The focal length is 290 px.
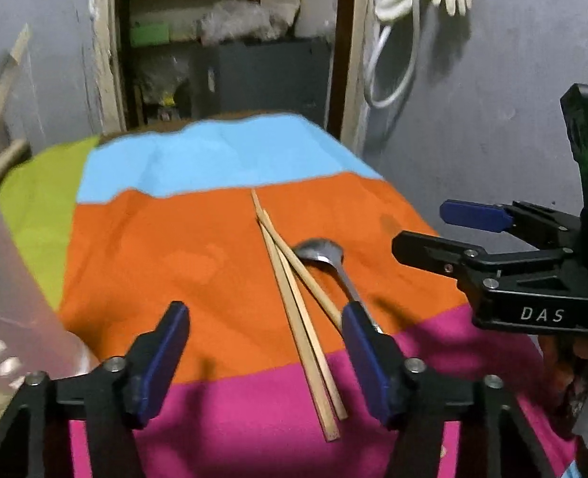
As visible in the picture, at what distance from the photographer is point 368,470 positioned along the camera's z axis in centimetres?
11.2

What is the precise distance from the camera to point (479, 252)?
0.12 meters

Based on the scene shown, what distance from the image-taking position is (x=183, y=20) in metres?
1.37

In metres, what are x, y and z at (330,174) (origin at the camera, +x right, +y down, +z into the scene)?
(0.042, -0.072, 0.321)

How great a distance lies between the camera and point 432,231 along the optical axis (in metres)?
0.27

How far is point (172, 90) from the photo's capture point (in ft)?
5.13

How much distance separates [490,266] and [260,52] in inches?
43.17

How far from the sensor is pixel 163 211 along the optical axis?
0.819 feet

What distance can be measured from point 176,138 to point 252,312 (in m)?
0.28

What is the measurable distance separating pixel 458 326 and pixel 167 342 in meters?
0.19

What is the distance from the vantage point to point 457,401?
63 millimetres

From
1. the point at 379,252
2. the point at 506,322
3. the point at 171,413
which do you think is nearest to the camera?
the point at 506,322

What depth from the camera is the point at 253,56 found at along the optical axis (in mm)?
920

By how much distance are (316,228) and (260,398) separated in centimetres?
15.6

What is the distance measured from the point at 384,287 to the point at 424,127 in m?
0.74

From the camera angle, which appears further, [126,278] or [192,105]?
[192,105]

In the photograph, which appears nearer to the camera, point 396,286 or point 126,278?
point 126,278

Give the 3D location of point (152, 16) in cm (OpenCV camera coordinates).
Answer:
(-83.9, -138.8, 126.0)

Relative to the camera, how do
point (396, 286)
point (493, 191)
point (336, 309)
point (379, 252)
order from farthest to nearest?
point (493, 191), point (379, 252), point (396, 286), point (336, 309)

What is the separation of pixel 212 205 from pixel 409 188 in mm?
788

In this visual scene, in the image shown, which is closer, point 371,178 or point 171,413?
point 171,413

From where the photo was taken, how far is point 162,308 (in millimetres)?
178

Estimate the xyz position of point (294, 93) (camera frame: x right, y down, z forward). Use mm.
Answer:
(13, -600, 1107)
